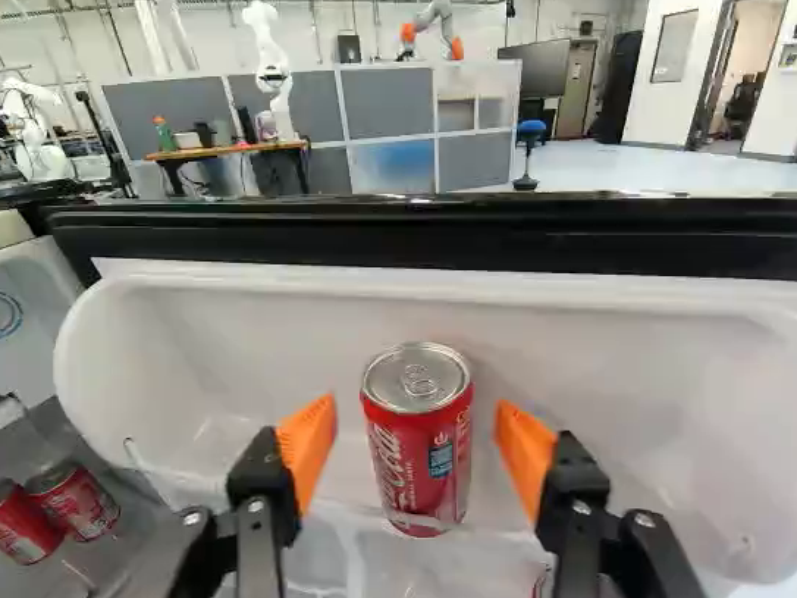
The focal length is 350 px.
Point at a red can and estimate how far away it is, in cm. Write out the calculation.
Position in the image: (63, 490)
Edge pixels: (44, 469), (106, 531)
Apparent span = √((106 - 44)² + (531 - 469)²) = 88 px
Real span ≈ 10.9 cm
Depth = focal length × real span / apparent span = 350 × 10.9 / 88 = 43.4 cm
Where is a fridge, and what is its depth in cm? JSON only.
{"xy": [693, 335], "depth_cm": 15.7}
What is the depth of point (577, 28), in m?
7.173
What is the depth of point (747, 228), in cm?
12.8
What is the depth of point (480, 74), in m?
3.319
